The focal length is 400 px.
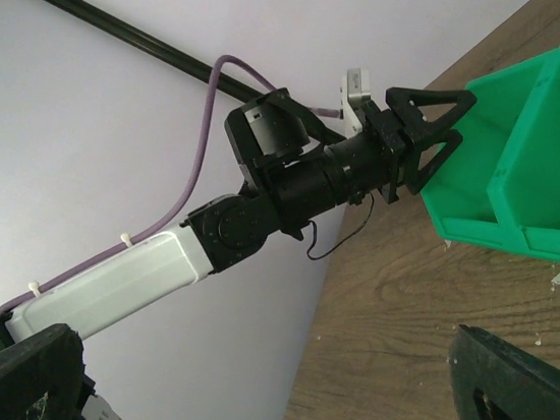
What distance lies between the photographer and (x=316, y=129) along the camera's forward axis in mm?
382

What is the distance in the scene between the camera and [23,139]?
2.478ft

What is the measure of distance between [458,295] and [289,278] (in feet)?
1.473

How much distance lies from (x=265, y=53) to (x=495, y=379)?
85.2 centimetres

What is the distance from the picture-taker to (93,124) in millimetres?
813

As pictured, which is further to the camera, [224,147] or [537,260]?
[224,147]

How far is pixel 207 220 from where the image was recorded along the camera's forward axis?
34.3cm

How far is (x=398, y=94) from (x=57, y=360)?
14.07 inches

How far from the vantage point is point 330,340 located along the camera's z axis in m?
0.684

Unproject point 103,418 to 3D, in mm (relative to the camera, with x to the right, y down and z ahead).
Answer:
(-171, 203, 374)

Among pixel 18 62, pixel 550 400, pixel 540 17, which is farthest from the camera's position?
pixel 18 62

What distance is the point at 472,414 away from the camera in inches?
3.39

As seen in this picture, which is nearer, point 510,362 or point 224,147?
point 510,362

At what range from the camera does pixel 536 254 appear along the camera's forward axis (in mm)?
339

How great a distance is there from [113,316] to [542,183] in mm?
391

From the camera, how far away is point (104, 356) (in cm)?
69.3

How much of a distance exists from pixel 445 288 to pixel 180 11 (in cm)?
72.6

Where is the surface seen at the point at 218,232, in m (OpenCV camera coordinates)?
(-0.054, 0.020, 0.346)

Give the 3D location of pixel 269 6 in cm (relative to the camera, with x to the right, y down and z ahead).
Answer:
(-2.0, -38.1, 73.8)

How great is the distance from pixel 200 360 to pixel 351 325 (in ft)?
1.005

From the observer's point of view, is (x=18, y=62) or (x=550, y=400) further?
(x=18, y=62)

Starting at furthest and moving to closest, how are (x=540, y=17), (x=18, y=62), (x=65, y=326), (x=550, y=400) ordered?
(x=18, y=62) → (x=540, y=17) → (x=65, y=326) → (x=550, y=400)

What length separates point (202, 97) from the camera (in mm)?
922
